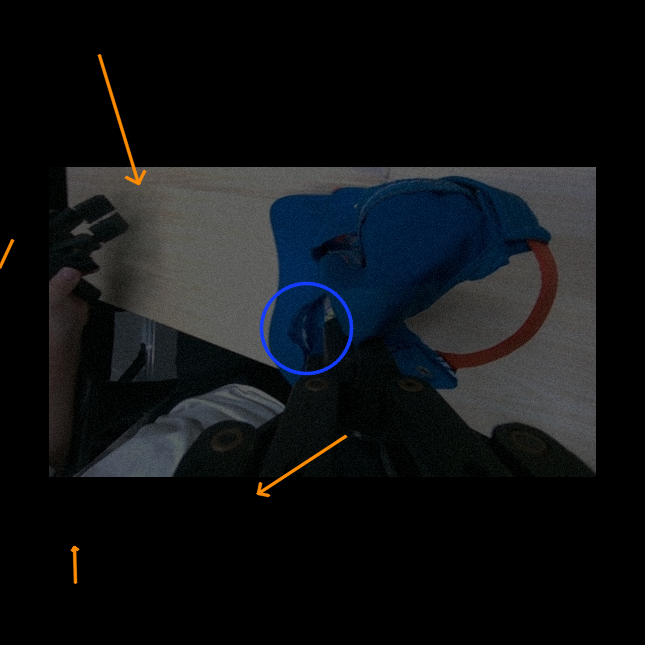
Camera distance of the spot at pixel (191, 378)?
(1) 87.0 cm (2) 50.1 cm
(2)
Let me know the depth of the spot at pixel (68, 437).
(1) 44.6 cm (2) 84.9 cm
(1)
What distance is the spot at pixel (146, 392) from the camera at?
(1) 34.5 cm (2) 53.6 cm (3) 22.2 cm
(2)
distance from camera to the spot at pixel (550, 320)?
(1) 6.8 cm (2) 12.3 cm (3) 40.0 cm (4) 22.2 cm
(4)
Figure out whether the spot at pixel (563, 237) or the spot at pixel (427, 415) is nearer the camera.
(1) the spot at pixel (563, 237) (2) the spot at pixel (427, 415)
(2)
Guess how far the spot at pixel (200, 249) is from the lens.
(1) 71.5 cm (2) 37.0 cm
(2)
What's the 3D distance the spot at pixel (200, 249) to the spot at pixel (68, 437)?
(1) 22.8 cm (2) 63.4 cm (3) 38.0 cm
(3)
